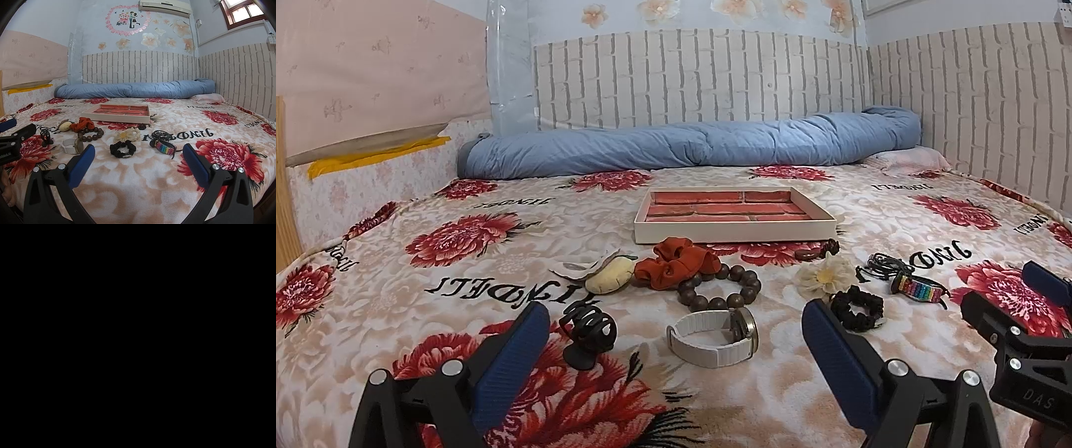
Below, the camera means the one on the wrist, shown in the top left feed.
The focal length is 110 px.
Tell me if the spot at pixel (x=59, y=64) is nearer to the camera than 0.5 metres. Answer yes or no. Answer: No
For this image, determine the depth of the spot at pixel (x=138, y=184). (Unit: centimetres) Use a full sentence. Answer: From the lens, the spot at pixel (x=138, y=184) is about 15.6 centimetres away.
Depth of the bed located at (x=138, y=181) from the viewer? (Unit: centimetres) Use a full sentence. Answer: Relative to the camera, the bed located at (x=138, y=181) sits at a depth of 16.4 centimetres.
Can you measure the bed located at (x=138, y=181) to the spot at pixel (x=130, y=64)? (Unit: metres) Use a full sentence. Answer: The spot at pixel (x=130, y=64) lies at a distance from the bed located at (x=138, y=181) of about 1.470 metres.
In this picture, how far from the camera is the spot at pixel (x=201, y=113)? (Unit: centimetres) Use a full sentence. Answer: The spot at pixel (x=201, y=113) is at a depth of 60.2 centimetres.
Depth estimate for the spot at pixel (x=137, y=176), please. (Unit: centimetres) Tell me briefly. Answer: The depth of the spot at pixel (x=137, y=176) is 17.7 centimetres.
